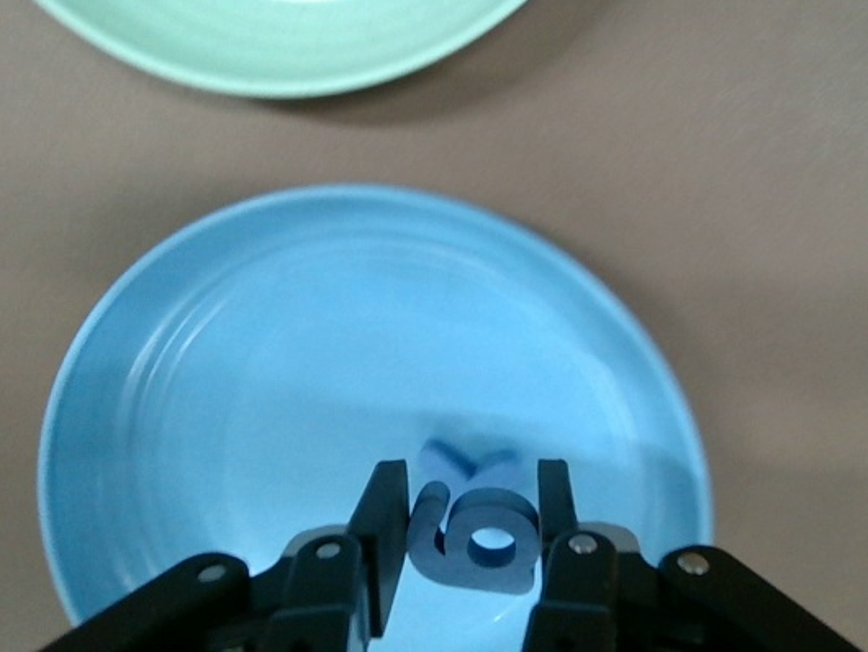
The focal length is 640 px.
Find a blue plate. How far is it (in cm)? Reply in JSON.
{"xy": [315, 333], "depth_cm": 20.6}
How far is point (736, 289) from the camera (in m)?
0.20
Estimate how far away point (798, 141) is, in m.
0.19
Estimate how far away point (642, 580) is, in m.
0.11
